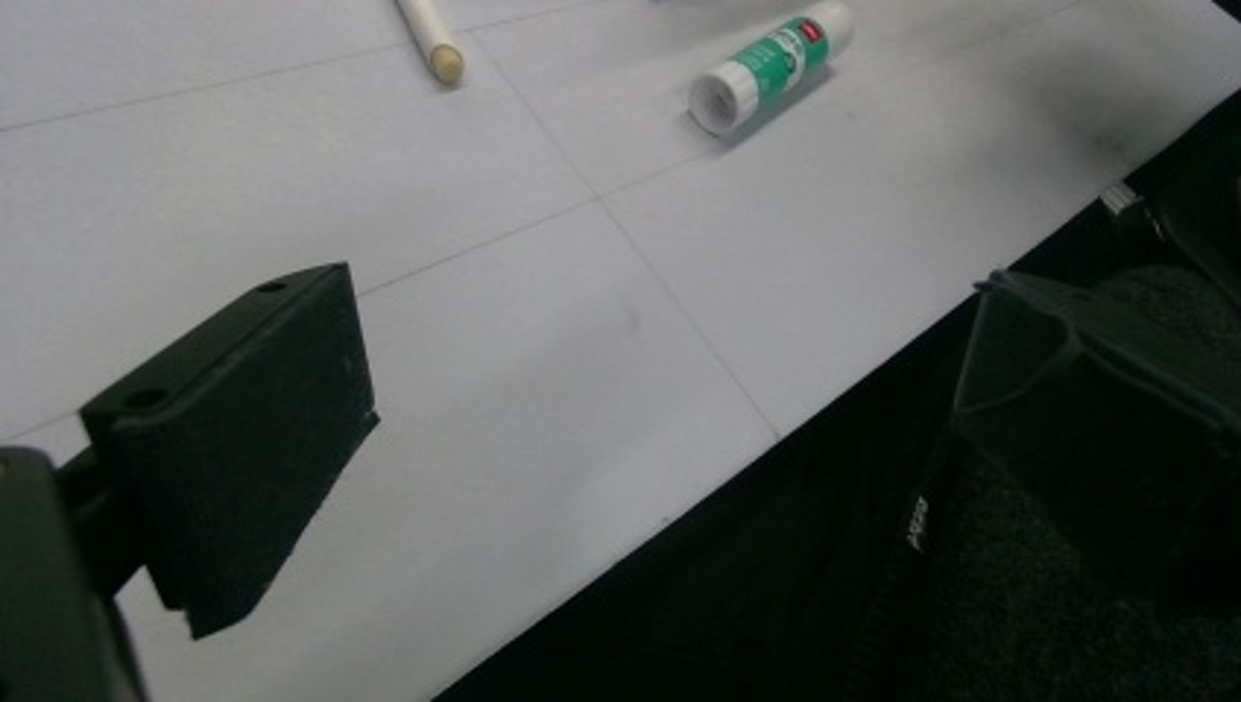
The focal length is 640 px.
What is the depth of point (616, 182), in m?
0.24
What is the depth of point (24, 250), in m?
0.17
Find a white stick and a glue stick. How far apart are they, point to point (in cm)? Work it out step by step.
White stick: pixel (431, 36), depth ≈ 23.2 cm
Glue stick: pixel (768, 65), depth ≈ 25.7 cm
Difference across the image ≈ 12.9 cm
Depth difference = 25.7 - 23.2 = 2.5 cm
Distance = √(difference across the image² + depth difference²) = √(12.9² + 2.5²) = 13.1 cm
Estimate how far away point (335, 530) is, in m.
0.16
